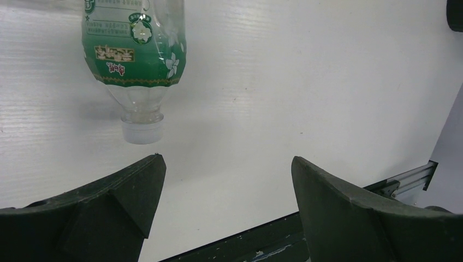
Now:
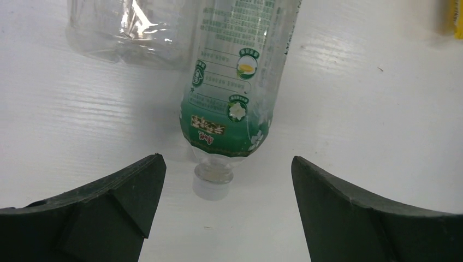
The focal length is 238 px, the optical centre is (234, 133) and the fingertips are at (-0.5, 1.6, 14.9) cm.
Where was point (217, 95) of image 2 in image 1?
[115, 17]
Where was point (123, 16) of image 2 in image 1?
out of view
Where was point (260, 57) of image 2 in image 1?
out of view
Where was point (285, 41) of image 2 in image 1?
out of view
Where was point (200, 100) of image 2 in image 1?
[98, 27]
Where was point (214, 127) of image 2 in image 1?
[122, 53]
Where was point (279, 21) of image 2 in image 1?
out of view
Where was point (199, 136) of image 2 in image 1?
[109, 68]
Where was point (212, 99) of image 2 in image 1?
[110, 22]
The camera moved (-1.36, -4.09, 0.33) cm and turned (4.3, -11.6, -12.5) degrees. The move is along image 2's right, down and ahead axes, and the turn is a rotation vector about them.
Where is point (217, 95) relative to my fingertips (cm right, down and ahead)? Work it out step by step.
Same point in image 1: (115, 17)
Lens distortion: small
With the camera's turn undone = (115, 17) rotated by (-4.3, 11.6, 12.5) degrees = (196, 29)
Parallax in y = 29 - 95 = -66 px
Pixels from centre = 29 - 133 = -104 px
Depth = (focal length * move down - pixels from centre * move ahead) / parallax = (238 * (-4.09) - (-104) * 0.33) / (-66) = (-973.42 - (-34.32)) / (-66) = -939.1 / (-66) = 14.2 cm
Right of the camera = (x - centre x) * depth / focal length = (217 - 234) * 14.2 / 238 = -1.0 cm
Down from the camera = (y - centre y) * depth / focal length = (95 - 133) * 14.2 / 238 = -2.3 cm
From the fingertips = (right, down, depth) - fingertips = (-1.0, -2.3, 14.2) - (-0.5, 1.6, 14.9) = (-0.5, -3.9, -0.7) cm
Is that point where the fingertips would close? no
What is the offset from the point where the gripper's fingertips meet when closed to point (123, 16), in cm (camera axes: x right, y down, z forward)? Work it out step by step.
Same point in image 1: out of view, so can't triangulate
Depth: about 16.1 cm
Right of the camera: about -7.7 cm
Down from the camera: about -8.0 cm
From the fingertips = (right, down, depth) - fingertips = (-7.7, -8.0, 16.1) - (-0.5, 1.6, 14.9) = (-7.2, -9.6, 1.2) cm
Is that point where the fingertips would close? no
